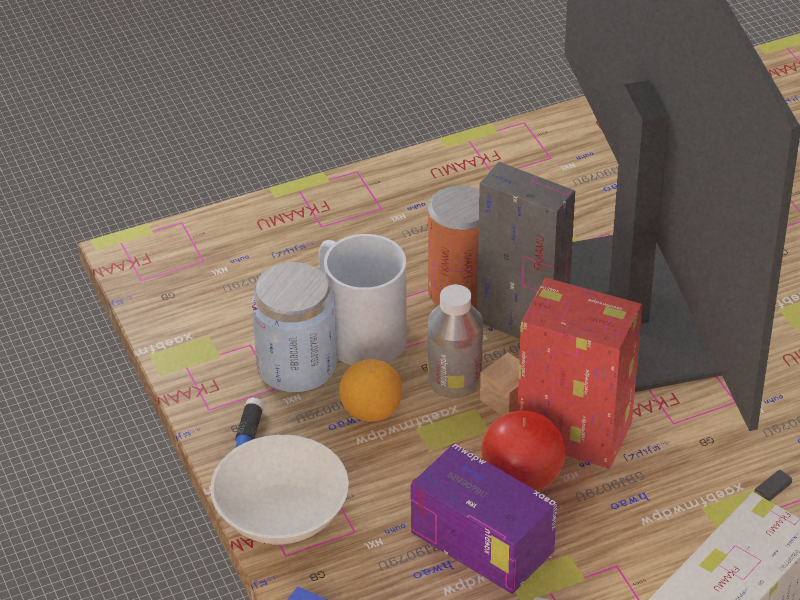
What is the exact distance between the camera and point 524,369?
2.157 metres

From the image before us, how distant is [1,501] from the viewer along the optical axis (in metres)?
2.997

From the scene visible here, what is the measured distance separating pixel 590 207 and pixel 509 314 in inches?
8.60

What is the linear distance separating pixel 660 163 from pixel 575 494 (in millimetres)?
325

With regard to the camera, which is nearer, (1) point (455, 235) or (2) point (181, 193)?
(1) point (455, 235)

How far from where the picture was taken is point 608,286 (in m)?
2.372

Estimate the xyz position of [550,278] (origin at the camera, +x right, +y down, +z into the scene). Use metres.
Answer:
(0.147, -0.021, 2.250)

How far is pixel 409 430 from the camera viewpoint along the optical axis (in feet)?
7.354

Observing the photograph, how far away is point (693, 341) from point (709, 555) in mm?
337

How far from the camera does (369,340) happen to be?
89.69 inches

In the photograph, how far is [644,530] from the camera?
7.043 ft

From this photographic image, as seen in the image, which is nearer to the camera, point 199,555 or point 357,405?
point 357,405

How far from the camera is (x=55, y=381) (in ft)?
10.346

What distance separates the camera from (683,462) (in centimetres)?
220.8

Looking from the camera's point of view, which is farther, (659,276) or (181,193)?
(181,193)

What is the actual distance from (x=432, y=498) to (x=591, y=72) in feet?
1.768

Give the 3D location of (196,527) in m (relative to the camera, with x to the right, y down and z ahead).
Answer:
(-0.262, 0.293, 2.962)
